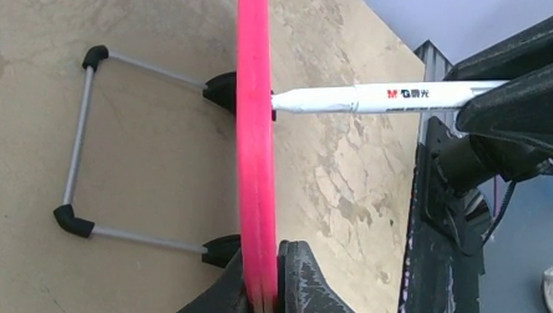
closer one? point (20, 45) / point (528, 294) Answer: point (20, 45)
Is the camera closer to point (326, 9) than to point (51, 41)? Reply YES or NO. Answer: NO.
How far is point (20, 45) located from point (89, 41)? Give it in cm. Leave out the unit. Answer: 5.4
Which is the more faraway one, point (308, 162) or point (89, 41)? Answer: point (308, 162)
How long would a straight line from point (528, 294) to point (51, 41) be? Give it in cm. Leave out the unit. Answer: 62.4
Report the depth value at point (226, 231). Give it in cm. Leave out the unit. Answer: 41.6
Give an estimate of the distance between point (226, 231) and point (308, 162). Give it in cm. Leave out the unit. Answer: 13.8
